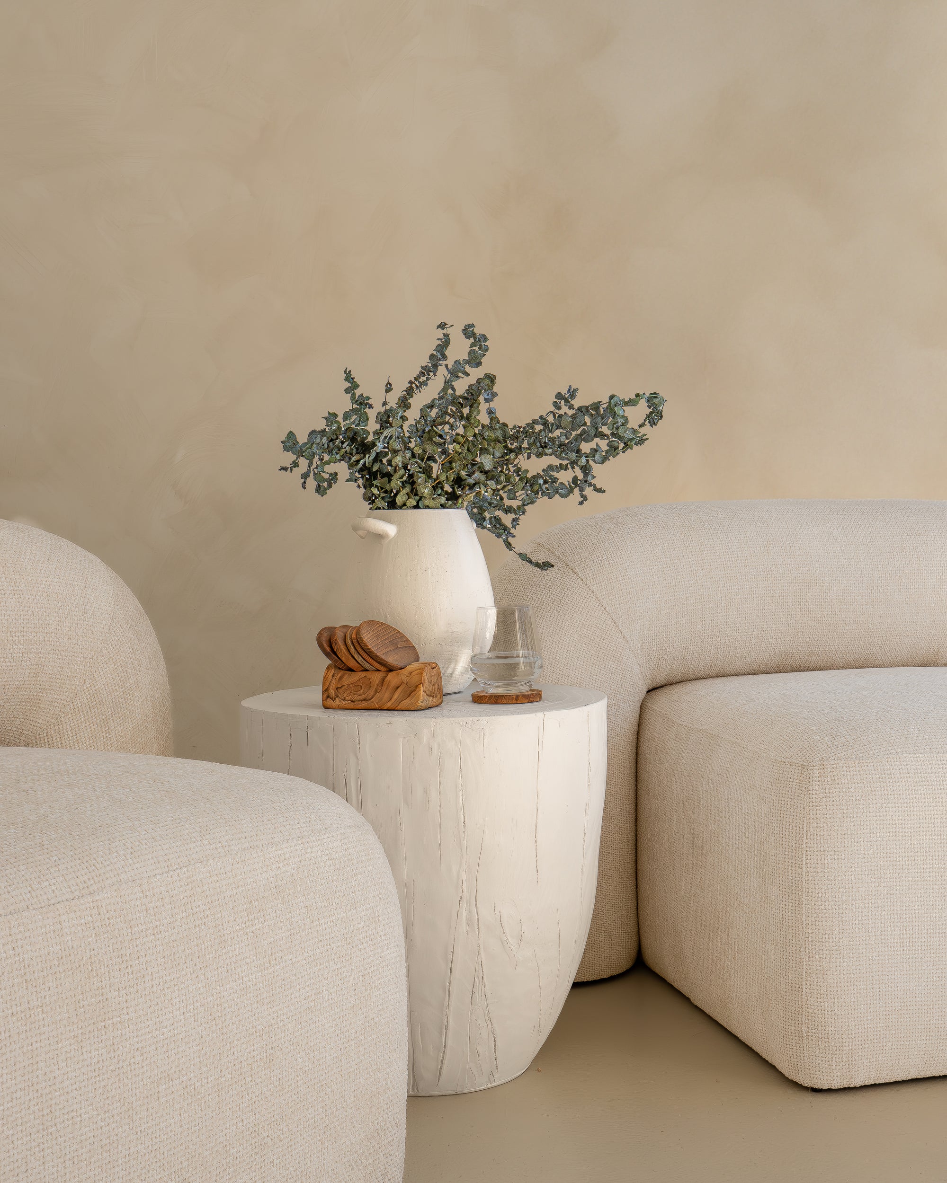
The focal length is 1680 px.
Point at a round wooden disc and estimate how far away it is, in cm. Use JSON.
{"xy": [507, 697], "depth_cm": 227.6}
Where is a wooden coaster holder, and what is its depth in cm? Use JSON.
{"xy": [382, 689], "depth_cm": 222.6}
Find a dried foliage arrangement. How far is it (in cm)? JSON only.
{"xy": [468, 446], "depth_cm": 245.1}
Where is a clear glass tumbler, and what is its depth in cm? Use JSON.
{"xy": [505, 649], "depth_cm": 231.7}
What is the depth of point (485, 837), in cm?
217.3
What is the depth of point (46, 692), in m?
2.204
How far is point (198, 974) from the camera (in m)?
1.639
